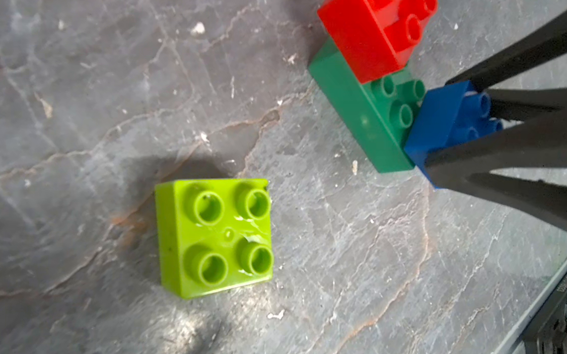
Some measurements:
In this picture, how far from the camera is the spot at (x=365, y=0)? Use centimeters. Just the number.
11.9
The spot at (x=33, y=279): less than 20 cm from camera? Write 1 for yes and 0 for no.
1
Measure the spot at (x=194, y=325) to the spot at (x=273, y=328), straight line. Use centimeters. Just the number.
3.4
